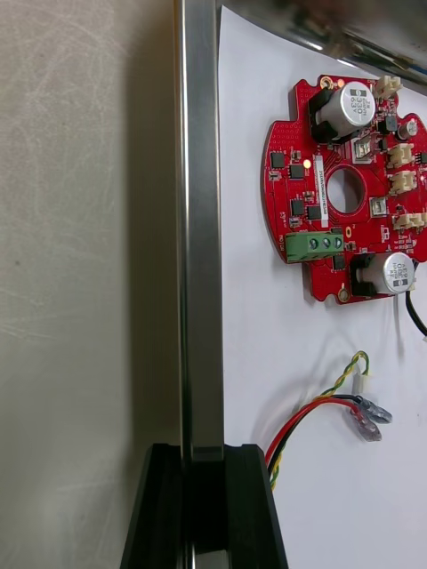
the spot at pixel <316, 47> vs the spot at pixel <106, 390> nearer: the spot at pixel <106, 390>
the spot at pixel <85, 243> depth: 4.1 inches
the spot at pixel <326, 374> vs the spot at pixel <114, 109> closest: the spot at pixel <114, 109>
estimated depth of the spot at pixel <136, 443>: 4.4 inches
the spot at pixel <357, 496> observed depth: 6.3 inches
